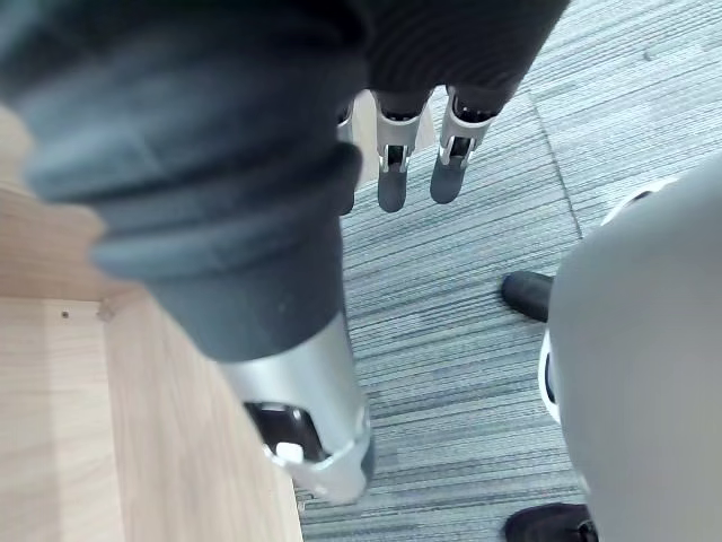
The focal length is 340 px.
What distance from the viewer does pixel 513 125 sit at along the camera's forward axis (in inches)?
22.70

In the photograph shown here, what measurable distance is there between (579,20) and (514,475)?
29.16 inches

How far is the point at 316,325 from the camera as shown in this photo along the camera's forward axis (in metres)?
0.068

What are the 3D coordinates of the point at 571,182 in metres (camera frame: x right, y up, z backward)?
(0.348, 0.160, -0.540)

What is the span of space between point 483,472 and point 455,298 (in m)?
0.276

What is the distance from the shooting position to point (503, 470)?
1.733 ft

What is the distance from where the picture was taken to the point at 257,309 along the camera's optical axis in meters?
0.060

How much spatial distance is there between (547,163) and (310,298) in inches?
24.43

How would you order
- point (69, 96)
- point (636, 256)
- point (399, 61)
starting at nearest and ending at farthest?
1. point (69, 96)
2. point (399, 61)
3. point (636, 256)

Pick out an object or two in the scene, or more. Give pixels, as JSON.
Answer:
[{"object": "wooden panel", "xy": [68, 429]}]

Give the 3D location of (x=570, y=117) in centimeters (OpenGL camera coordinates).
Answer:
(35.3, 26.7, -54.9)

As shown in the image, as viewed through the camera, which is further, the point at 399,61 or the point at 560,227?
the point at 560,227

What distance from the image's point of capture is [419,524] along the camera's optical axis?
55.9cm

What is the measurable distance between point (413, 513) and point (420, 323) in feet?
1.020

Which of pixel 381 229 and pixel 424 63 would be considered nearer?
pixel 424 63

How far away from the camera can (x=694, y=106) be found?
0.494m

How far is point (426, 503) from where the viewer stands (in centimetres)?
55.9

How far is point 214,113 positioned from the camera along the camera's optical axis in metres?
0.045
